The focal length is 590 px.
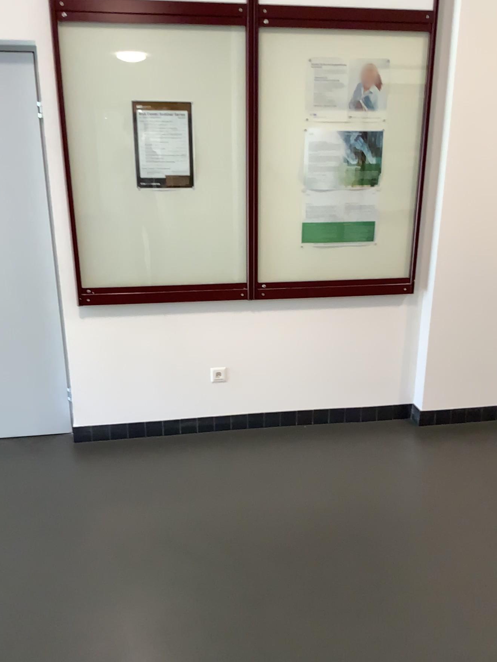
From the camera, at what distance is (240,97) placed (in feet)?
9.56

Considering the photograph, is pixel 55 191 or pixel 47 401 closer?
pixel 55 191

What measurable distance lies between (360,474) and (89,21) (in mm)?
2503

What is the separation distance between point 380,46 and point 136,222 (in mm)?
1493

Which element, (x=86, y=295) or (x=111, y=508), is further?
(x=86, y=295)

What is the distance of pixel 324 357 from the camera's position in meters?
3.42

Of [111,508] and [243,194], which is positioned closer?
[111,508]

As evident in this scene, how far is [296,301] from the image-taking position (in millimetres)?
3281

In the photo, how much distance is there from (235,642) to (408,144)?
8.14 ft

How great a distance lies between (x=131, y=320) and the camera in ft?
10.5

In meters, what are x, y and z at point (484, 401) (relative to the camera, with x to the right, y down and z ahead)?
(1.41, 0.42, 3.54)

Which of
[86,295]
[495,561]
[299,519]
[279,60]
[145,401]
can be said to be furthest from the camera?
[145,401]

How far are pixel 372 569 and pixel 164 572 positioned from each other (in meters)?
0.80

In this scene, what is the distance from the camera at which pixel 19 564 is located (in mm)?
2341

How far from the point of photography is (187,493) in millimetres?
2831

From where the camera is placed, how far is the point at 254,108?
9.66ft

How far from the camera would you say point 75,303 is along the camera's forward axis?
3096 millimetres

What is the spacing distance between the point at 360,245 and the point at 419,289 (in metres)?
0.44

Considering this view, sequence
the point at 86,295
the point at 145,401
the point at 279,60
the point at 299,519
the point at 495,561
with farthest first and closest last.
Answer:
the point at 145,401 → the point at 86,295 → the point at 279,60 → the point at 299,519 → the point at 495,561

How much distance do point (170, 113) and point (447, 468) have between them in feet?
7.39

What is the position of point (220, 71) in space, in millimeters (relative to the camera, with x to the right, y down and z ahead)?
(-133, -1254, 2875)

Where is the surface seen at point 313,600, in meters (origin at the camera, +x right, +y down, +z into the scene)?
(0.23, 0.97, 2.14)

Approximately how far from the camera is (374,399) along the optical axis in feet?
11.6
